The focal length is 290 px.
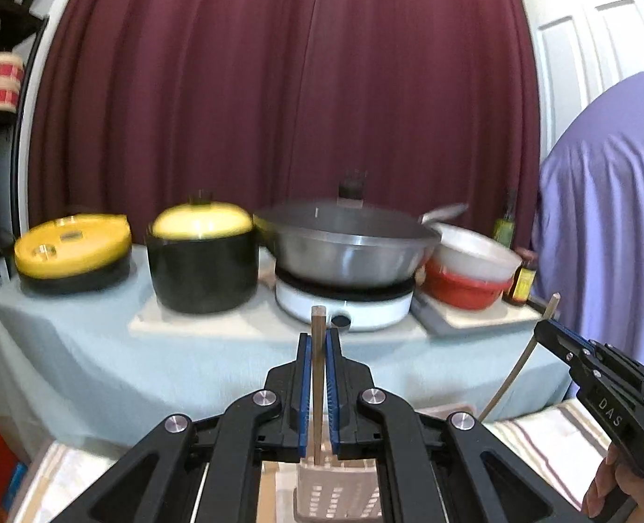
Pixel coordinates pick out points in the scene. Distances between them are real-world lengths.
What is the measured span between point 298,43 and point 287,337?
31.13 inches

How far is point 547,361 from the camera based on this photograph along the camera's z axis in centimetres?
42.4

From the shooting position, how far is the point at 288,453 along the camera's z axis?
0.06 m

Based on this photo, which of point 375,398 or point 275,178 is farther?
point 275,178

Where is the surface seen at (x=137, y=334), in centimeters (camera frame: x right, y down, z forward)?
(-29.7, 11.5, 38.2)

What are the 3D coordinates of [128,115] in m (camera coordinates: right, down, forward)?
(-0.585, -0.451, 0.640)

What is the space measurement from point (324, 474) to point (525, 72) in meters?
1.12

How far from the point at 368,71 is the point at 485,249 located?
60.0 centimetres

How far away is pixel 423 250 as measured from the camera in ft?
1.38

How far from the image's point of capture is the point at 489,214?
32.37 inches

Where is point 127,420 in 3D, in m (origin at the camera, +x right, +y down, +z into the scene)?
(-0.318, 0.257, 0.335)

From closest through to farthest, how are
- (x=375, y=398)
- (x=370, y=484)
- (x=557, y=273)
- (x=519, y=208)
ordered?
(x=375, y=398) → (x=370, y=484) → (x=557, y=273) → (x=519, y=208)

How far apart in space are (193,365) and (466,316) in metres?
0.49

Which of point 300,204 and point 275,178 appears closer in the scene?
point 300,204

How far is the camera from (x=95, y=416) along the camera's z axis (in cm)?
33.5

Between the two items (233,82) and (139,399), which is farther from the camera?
(233,82)

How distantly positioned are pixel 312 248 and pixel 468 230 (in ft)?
2.44

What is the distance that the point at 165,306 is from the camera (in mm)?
467

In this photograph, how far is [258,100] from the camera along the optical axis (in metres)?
0.73

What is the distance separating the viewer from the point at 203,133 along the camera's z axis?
0.73 metres

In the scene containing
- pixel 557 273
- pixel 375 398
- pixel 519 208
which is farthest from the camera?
pixel 519 208

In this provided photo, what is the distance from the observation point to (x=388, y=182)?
2.766 feet

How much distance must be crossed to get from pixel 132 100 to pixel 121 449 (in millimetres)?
905
